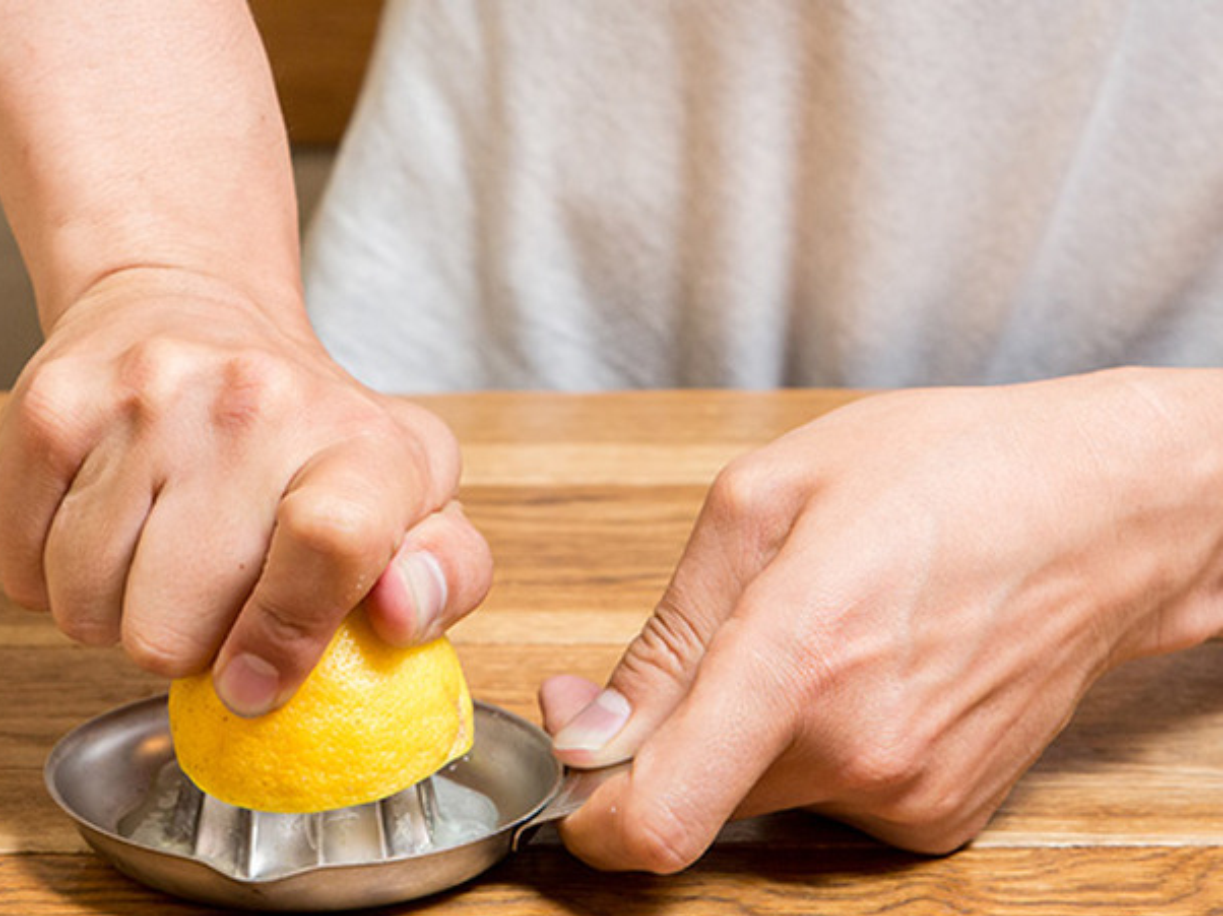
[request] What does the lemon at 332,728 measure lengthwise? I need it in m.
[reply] It measures roughly 0.059 m.
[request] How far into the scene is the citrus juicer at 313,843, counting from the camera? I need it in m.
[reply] That's 0.550 m.
